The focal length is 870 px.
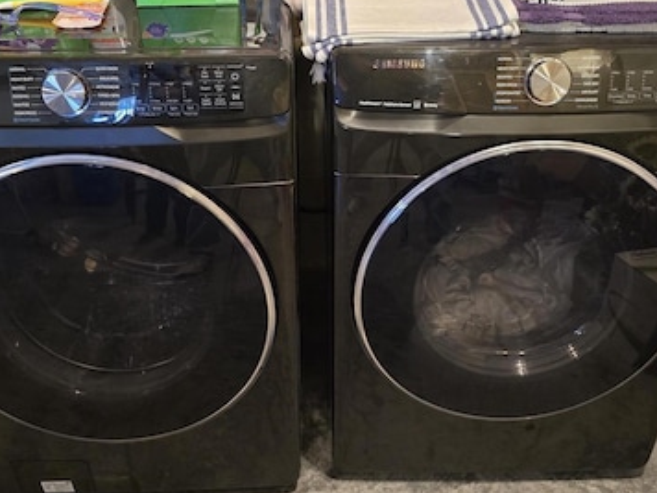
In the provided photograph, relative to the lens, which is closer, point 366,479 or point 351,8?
point 351,8

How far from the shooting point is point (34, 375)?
1.43 meters

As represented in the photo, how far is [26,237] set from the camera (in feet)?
4.18

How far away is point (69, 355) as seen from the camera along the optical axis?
143cm

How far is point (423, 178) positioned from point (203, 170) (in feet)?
1.04

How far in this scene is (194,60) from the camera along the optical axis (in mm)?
1172

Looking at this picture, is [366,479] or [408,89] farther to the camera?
[366,479]

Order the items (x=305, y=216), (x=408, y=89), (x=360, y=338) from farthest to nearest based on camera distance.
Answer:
(x=305, y=216) > (x=360, y=338) > (x=408, y=89)

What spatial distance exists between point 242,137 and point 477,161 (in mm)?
336

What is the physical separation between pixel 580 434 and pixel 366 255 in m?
0.58

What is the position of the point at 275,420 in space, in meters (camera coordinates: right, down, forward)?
(-0.09, 0.30, 1.52)

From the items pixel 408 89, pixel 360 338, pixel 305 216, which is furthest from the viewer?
pixel 305 216

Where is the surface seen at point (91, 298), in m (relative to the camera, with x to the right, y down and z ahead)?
(-0.37, 0.08, 1.36)

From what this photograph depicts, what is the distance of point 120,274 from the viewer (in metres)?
1.33

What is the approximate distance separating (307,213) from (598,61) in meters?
0.98

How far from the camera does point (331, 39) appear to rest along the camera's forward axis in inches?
48.2

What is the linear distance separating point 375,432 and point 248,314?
38cm

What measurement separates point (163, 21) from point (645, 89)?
71 centimetres

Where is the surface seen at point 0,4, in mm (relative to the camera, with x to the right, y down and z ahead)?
(-502, -371, 1323)

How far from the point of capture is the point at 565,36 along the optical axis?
1271 millimetres

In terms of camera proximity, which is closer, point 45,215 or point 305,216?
point 45,215

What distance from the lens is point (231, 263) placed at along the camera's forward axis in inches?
51.3

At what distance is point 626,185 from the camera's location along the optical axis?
4.19 ft
